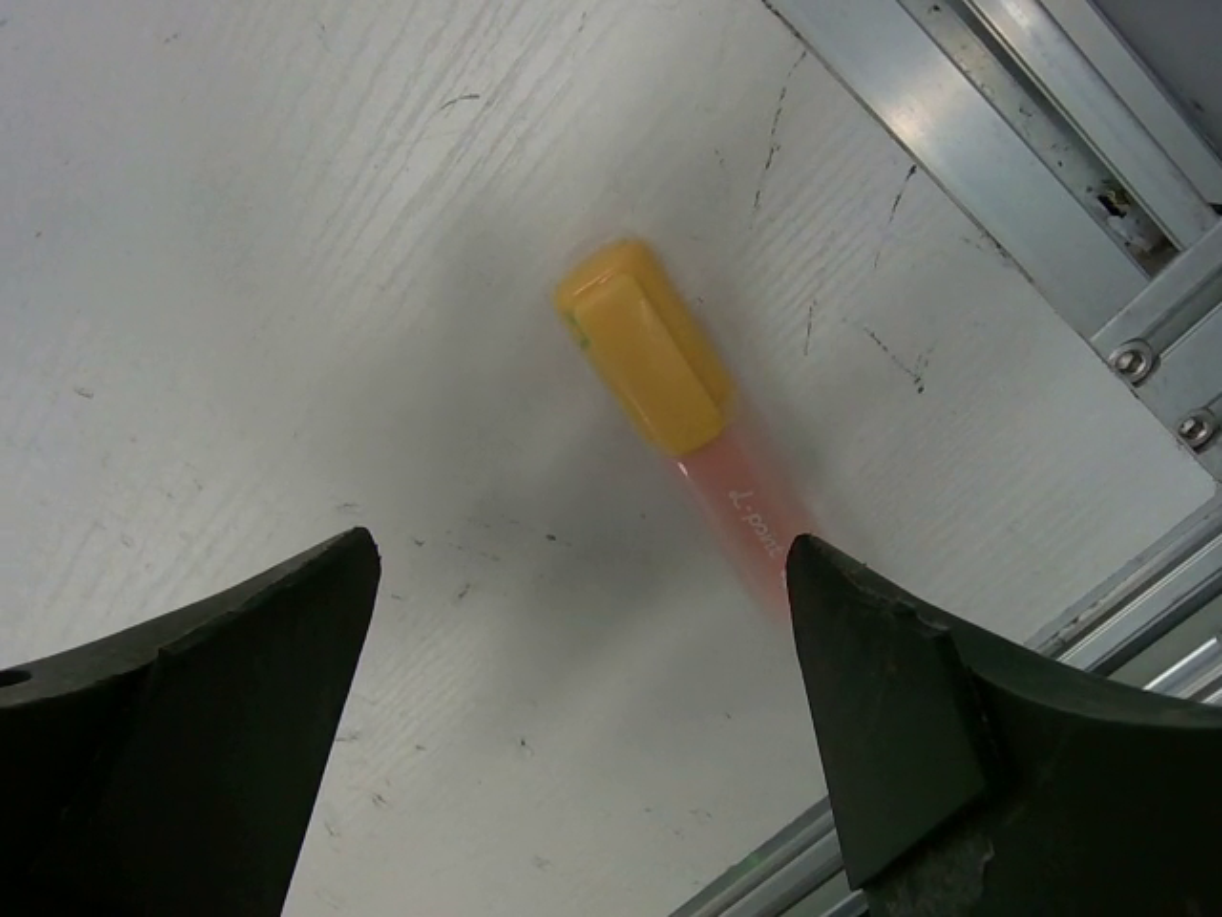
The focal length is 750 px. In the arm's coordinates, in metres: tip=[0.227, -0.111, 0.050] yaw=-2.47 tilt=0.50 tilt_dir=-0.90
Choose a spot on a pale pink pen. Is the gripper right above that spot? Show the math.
Pale pink pen: pixel (621, 306)
Spot straight below the gripper: (587, 476)
Error right in the image ≈ 0.008 m
Error up in the image ≈ 0.045 m
Image right, in the arm's axes = (cos(yaw), sin(yaw)) = (cos(-2.47), sin(-2.47)) = (-0.783, -0.622)
Image up, in the arm's axes = (-sin(yaw), cos(yaw)) = (0.622, -0.783)
Move = error right × image right + error up × image up = 0.008 × (-0.783, -0.622) + 0.045 × (0.622, -0.783) = (0.022, -0.040) m
Target = tip + move = (0.227, -0.111) + (0.022, -0.040) = (0.249, -0.151) m
Length of the move = √(0.022² + (-0.040)²) = 0.046 m
Lined up (within 0.02 m)? 0.046 ≥ 0.02, so no
